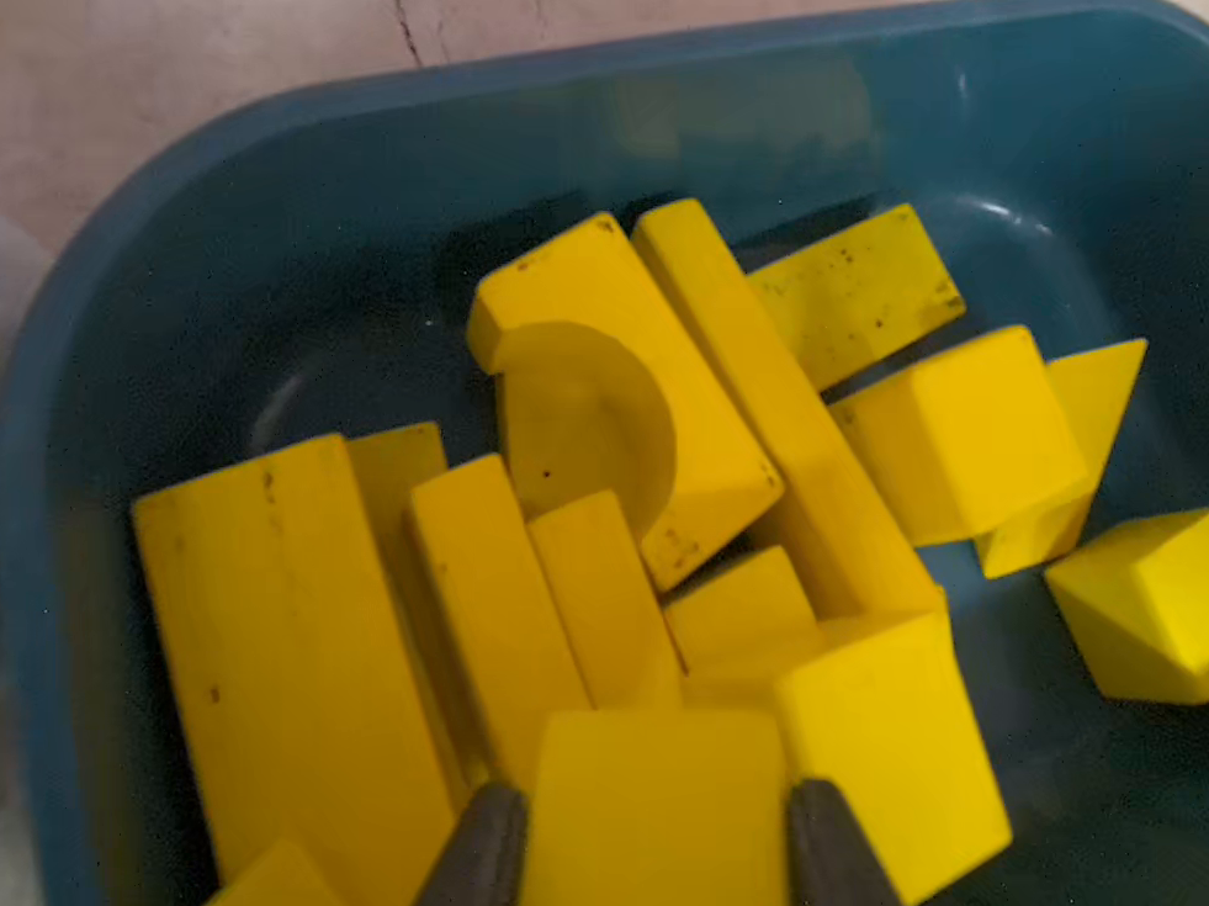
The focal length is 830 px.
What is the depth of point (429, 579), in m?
0.129
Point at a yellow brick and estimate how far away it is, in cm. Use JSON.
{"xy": [576, 316], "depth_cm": 14.5}
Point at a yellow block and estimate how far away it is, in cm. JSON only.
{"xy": [1159, 593], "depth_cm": 17.9}
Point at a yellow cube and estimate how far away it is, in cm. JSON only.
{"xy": [961, 434], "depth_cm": 14.3}
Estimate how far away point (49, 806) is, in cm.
9.0
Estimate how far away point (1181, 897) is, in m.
0.151
